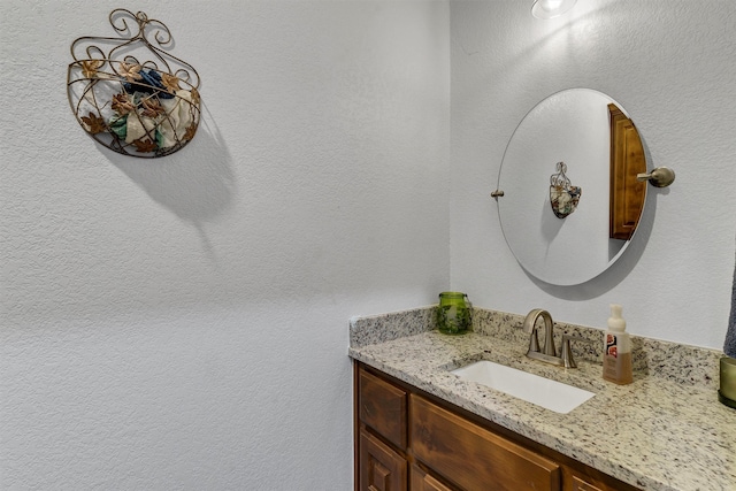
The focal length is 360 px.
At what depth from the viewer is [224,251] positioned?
104cm

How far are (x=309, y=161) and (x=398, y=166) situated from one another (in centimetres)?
39

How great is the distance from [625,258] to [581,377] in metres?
0.38

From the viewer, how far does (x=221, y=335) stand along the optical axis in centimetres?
103

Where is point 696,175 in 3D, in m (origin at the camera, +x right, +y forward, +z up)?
(0.86, 0.93, 0.18)

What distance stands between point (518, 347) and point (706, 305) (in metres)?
0.54

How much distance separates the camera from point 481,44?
144cm

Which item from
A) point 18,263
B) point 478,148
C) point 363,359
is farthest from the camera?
point 478,148

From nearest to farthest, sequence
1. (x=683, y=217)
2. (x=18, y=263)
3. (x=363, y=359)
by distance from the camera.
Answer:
(x=18, y=263) → (x=683, y=217) → (x=363, y=359)

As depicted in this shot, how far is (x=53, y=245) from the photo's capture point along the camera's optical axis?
818mm

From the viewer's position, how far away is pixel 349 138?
1274mm

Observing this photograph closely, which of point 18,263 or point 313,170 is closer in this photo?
point 18,263

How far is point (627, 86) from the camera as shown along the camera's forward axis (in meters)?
1.04

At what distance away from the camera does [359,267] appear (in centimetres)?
130

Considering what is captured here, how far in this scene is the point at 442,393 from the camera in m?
0.94

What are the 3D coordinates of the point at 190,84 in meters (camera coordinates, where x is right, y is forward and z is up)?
(-0.49, 0.98, 0.44)

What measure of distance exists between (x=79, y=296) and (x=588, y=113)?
4.93 feet

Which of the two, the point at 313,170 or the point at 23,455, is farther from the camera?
the point at 313,170

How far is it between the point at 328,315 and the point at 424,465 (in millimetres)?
531

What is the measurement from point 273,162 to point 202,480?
0.94 meters

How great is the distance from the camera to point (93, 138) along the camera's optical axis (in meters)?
0.86

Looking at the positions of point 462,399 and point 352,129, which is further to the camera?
point 352,129

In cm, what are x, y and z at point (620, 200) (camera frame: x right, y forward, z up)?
(74, 105, 13)
